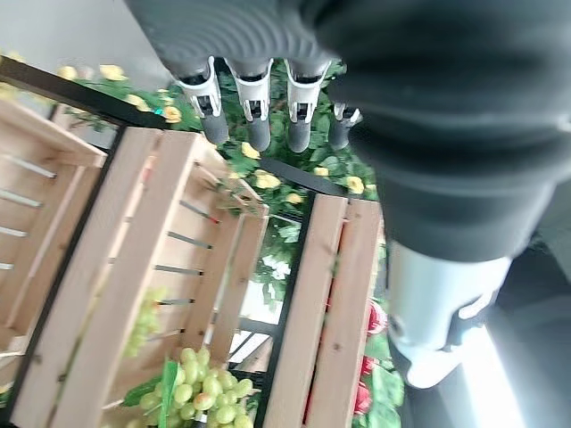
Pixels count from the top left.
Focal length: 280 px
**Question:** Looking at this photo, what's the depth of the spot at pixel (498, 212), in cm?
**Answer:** Roughly 6.3 centimetres.

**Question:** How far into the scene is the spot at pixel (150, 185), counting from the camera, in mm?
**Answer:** Roughly 344 millimetres.

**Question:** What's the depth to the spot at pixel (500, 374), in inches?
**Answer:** Roughly 57.4 inches.

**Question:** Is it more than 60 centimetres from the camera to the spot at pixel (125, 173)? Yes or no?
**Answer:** No.

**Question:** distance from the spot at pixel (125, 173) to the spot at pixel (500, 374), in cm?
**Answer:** Roughly 188.6 centimetres.

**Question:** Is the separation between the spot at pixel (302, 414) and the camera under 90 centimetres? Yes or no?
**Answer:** Yes.

